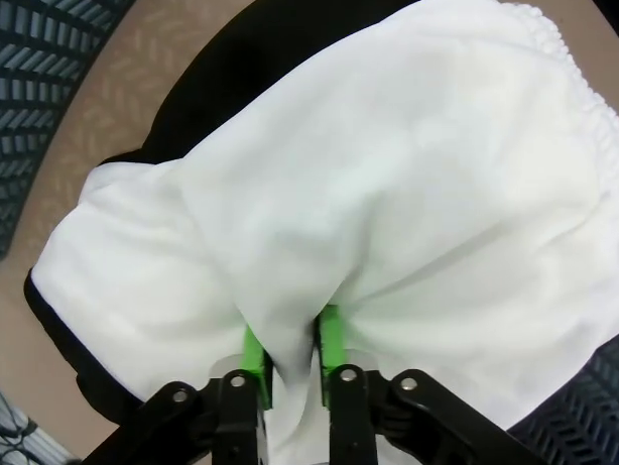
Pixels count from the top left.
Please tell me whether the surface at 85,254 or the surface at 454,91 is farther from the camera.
the surface at 85,254
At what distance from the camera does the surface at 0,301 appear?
around 0.223 meters
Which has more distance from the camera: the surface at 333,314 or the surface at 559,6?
the surface at 559,6
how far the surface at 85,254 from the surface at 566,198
around 0.200 meters
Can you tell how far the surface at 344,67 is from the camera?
around 0.107 meters
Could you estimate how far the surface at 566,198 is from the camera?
around 0.118 meters
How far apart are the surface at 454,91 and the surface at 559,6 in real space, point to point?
around 0.181 meters
